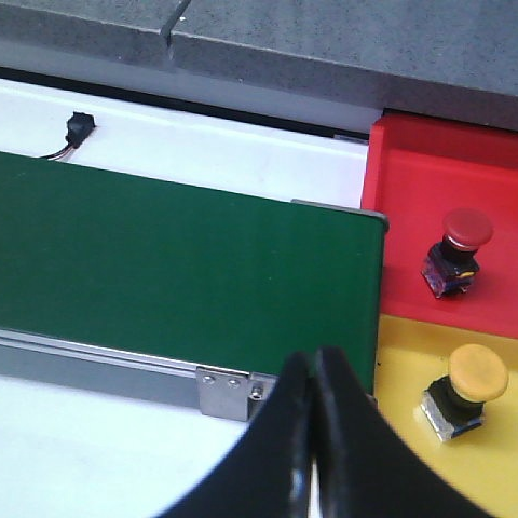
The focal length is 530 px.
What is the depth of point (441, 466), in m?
0.372
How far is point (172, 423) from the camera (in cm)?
37.4
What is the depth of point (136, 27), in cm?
51.1
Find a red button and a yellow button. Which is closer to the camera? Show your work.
Red button: at (468, 227), depth: about 41.1 cm
Yellow button: at (478, 372), depth: about 33.5 cm
Comparison: 33.5 < 41.1
Answer: yellow button
